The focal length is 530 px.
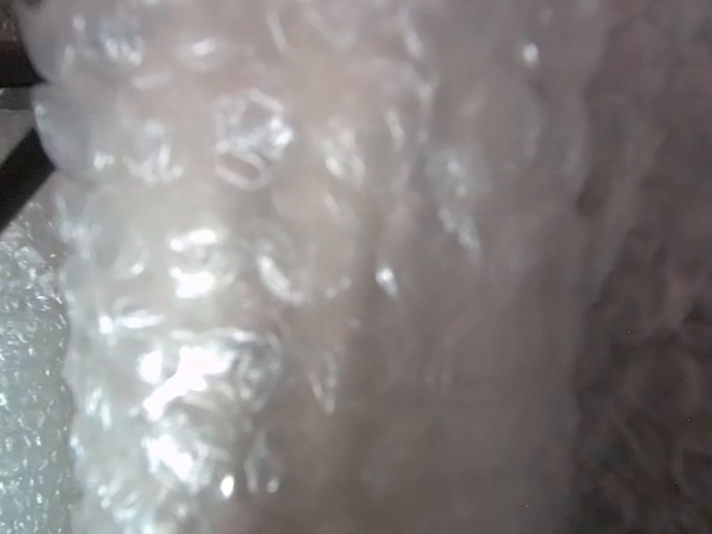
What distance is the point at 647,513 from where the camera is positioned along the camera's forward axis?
8.2 centimetres

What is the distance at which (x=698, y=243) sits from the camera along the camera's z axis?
7.5 cm

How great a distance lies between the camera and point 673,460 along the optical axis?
0.079m

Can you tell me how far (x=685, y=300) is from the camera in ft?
0.251

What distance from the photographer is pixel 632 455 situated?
0.083m

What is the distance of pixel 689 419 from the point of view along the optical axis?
0.077 m

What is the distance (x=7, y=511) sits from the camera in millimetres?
188

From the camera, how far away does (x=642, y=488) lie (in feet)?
0.268

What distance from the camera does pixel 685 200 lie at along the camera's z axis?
0.076 metres
